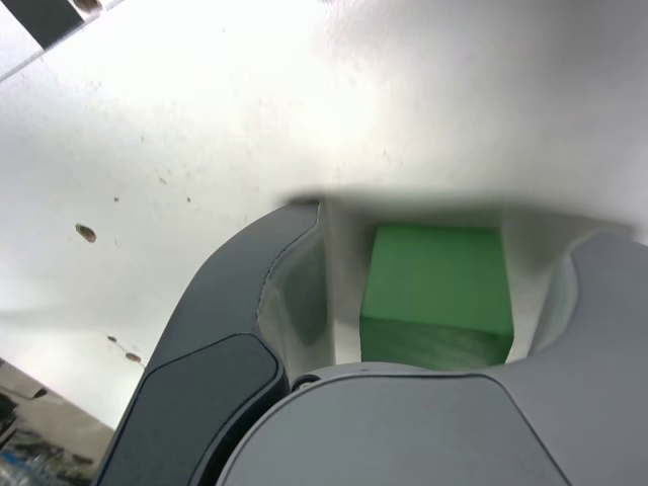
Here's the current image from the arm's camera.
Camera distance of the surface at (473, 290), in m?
Relative to the camera, the surface at (473, 290) sits at a depth of 0.109 meters.
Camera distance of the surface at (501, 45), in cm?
The range from the camera to the surface at (501, 45) is 9.0 centimeters.
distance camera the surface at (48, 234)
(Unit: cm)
The estimated depth of the surface at (48, 234) from the camera is 18.5 centimeters.
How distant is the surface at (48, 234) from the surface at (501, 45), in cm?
The vector from the surface at (501, 45) to the surface at (48, 234) has a length of 19.9 centimeters.
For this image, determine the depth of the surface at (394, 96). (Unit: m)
The surface at (394, 96) appears at a camera distance of 0.103 meters.
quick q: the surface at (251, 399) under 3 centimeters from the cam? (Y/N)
N
